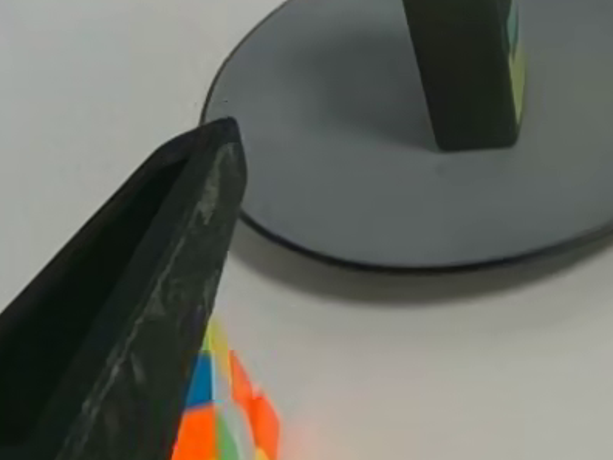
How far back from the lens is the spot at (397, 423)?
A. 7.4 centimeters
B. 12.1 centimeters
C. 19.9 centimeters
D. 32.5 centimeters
D. 32.5 centimeters
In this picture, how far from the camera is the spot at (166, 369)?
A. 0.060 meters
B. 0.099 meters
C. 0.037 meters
B. 0.099 meters
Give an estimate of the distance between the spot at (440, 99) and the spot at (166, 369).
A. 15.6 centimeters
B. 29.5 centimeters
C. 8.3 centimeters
B. 29.5 centimeters
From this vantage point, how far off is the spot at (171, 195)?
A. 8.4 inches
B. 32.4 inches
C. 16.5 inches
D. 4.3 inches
D. 4.3 inches
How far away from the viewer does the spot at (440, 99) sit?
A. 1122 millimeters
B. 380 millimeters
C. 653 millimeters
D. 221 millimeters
B. 380 millimeters
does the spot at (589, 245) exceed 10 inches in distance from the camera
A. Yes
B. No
A. Yes
